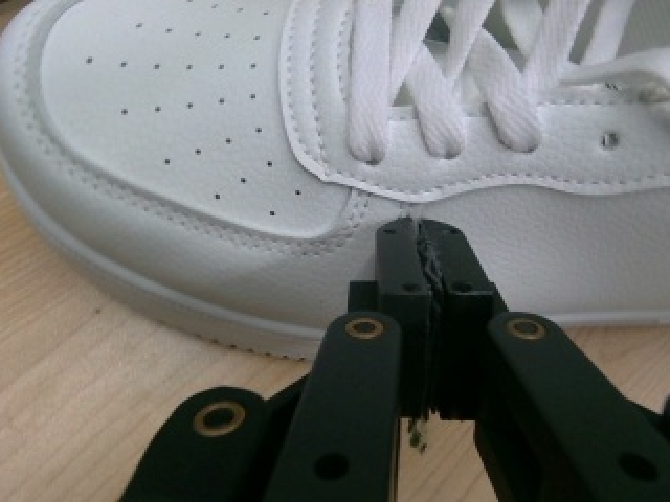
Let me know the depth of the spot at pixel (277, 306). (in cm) 12.0 centimeters, roughly.
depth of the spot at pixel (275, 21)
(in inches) 4.8 inches or so.
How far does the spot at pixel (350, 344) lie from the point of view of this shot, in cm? Around 7.0 centimeters.
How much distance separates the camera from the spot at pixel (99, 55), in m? It's 0.116 meters away.
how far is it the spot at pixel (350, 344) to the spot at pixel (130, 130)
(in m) Straight line: 0.077 meters.
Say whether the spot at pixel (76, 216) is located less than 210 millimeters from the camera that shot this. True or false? true
